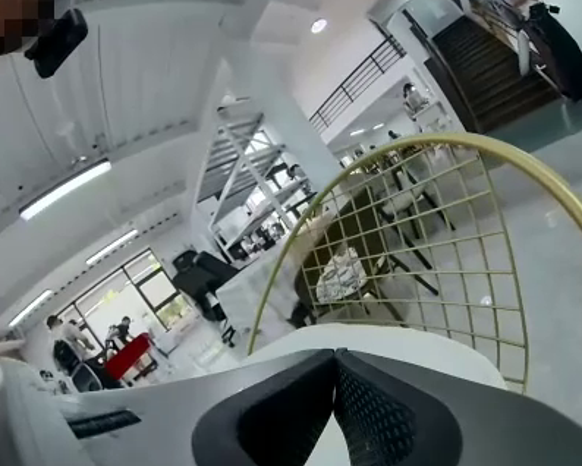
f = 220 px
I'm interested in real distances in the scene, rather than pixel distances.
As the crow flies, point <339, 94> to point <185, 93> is 5.82 m.
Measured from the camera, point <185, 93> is 2.18 m away.
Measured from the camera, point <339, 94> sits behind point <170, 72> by 4.60 m.
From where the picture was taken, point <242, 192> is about 2.43 m away.
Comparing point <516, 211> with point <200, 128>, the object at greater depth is point <200, 128>.
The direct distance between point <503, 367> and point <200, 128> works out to 3.36 m.
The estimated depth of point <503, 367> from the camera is 0.37 m.
